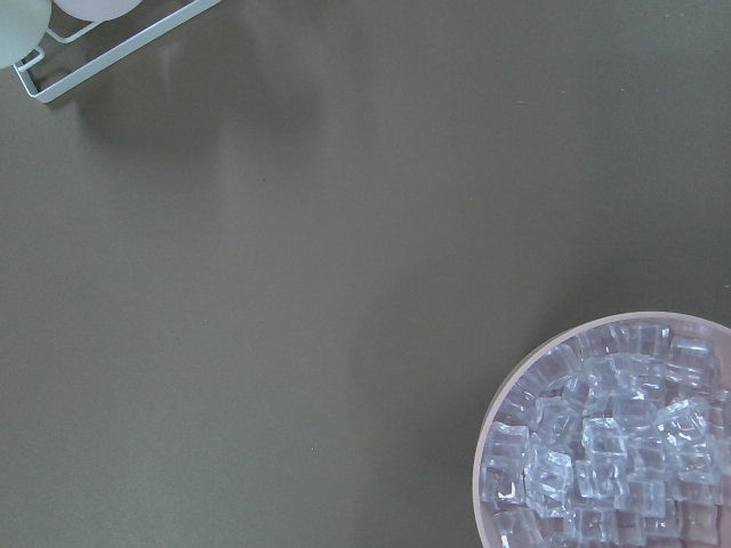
which is nearer, the surface at (628,499) or the surface at (178,42)
The surface at (628,499).
Of the surface at (655,367) and the surface at (217,276), which one is farther from the camera?
The surface at (217,276).
What is the direct line distance between the surface at (628,499) and the surface at (589,64), in cm?
About 30.6 cm.
